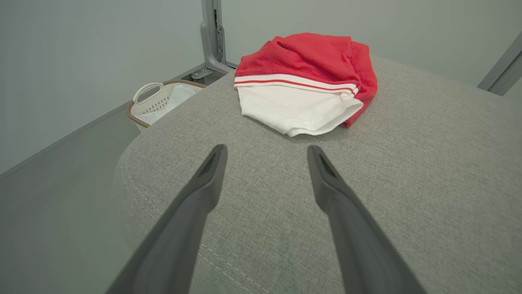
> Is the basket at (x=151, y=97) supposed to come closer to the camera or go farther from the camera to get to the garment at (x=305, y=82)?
closer
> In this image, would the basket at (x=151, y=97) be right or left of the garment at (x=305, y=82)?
left
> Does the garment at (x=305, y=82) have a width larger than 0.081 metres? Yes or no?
yes
